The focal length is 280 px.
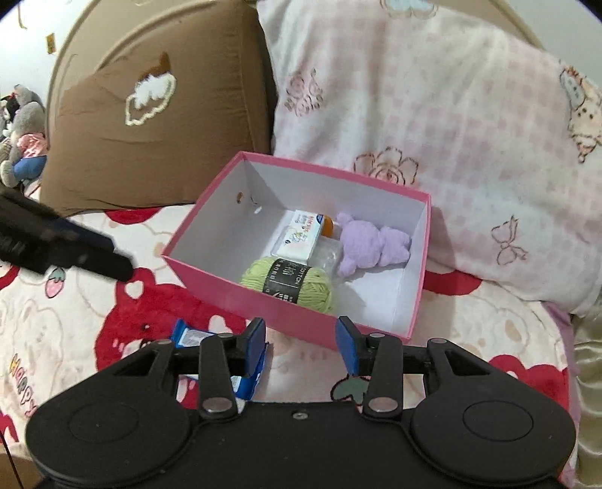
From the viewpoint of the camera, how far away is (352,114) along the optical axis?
0.34 meters

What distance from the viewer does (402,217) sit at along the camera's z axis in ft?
1.25

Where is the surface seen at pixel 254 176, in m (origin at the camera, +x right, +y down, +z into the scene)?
(-0.071, -0.133, 0.429)

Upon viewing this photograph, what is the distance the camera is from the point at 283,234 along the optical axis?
1.271 feet

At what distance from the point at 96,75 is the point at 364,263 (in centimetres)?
74.5

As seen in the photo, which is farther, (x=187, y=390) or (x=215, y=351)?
(x=187, y=390)

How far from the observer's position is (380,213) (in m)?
0.39

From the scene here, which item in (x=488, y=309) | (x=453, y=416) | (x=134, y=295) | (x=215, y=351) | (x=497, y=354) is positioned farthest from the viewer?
(x=134, y=295)

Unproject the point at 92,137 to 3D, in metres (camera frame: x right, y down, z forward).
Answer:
(-0.440, -0.262, 0.432)

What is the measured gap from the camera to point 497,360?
302 millimetres

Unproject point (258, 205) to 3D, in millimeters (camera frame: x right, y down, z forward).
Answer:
(-72, -96, 478)

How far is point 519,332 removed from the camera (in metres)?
0.32

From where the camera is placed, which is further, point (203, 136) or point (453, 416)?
point (203, 136)

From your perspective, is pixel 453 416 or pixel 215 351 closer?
pixel 453 416

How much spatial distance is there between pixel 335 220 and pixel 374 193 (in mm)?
90

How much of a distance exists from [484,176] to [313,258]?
0.880 feet

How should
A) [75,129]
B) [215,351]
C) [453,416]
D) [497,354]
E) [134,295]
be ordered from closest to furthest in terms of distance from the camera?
[453,416]
[215,351]
[497,354]
[134,295]
[75,129]

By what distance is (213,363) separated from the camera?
0.260ft

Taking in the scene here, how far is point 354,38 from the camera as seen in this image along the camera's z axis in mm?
269

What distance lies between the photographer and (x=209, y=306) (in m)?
0.38

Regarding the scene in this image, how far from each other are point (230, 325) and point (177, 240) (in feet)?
0.43

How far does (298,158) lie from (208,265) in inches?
8.29

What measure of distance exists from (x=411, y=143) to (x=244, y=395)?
38.3cm
